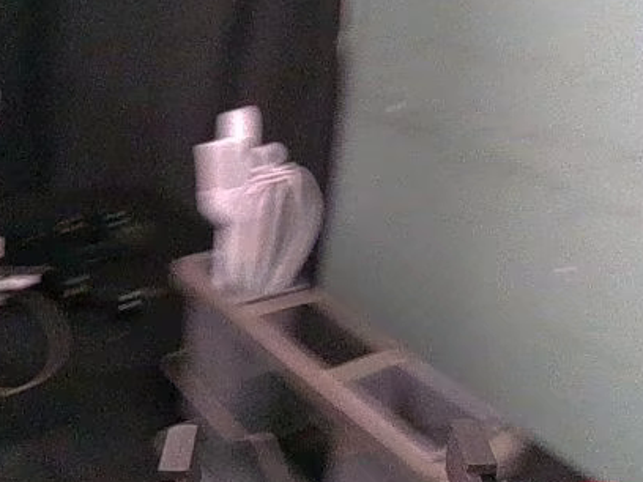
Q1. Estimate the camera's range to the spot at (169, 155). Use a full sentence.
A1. Measured from the camera, the spot at (169, 155) is 100.8 cm away.

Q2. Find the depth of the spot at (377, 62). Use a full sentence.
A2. The distance from the camera to the spot at (377, 62) is 99.7 cm.

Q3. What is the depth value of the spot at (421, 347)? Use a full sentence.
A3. Measured from the camera, the spot at (421, 347) is 105.2 cm away.

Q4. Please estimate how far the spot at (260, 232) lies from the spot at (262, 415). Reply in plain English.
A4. Straight-line distance, the spot at (260, 232) to the spot at (262, 415): 12.8 cm.

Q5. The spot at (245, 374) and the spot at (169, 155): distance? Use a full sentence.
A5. The Euclidean distance from the spot at (245, 374) to the spot at (169, 155) measures 67.5 cm.

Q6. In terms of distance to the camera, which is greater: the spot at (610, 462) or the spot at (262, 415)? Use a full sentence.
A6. Looking at the spot at (610, 462) and the spot at (262, 415), the one further back is the spot at (610, 462).

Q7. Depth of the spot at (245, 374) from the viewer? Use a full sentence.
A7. Along the camera's viewing axis, the spot at (245, 374) is 40.5 cm out.

